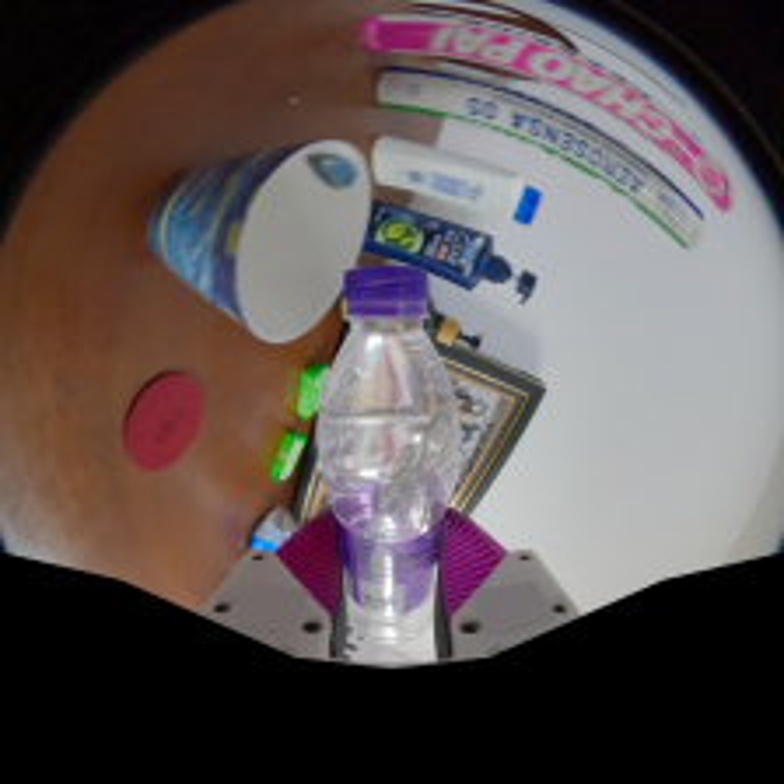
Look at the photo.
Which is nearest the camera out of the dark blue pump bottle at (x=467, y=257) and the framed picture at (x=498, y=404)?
dark blue pump bottle

